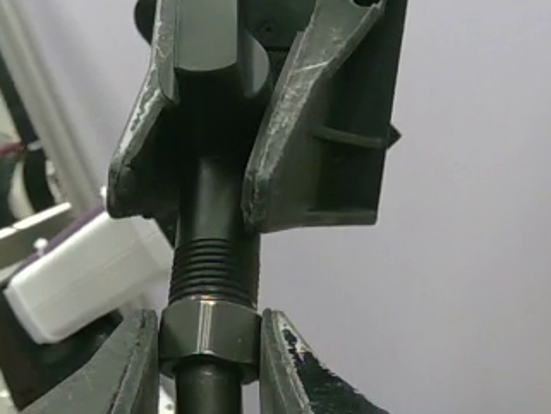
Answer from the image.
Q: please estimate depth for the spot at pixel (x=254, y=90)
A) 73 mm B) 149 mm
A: B
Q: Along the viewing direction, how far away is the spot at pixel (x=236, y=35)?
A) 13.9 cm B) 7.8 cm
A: A
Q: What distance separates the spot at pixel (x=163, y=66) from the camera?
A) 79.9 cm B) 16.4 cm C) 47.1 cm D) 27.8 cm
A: B
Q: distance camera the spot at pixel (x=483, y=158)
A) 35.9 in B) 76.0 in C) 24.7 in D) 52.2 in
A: C
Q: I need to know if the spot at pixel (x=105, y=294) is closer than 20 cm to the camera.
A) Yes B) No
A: B
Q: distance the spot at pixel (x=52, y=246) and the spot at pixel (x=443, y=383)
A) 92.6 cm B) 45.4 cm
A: B
